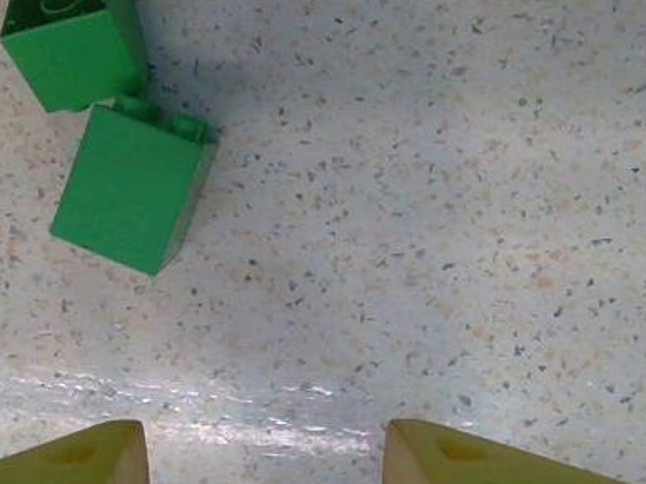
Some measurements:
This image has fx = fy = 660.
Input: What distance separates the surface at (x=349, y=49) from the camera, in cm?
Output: 20 centimeters
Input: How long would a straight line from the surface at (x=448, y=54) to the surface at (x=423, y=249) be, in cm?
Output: 6 centimeters
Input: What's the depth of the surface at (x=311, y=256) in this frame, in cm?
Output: 21 centimeters
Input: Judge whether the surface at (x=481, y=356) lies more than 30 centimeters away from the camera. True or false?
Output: false
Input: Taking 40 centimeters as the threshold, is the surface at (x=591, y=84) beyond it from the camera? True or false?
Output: false
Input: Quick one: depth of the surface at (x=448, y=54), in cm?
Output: 20 centimeters
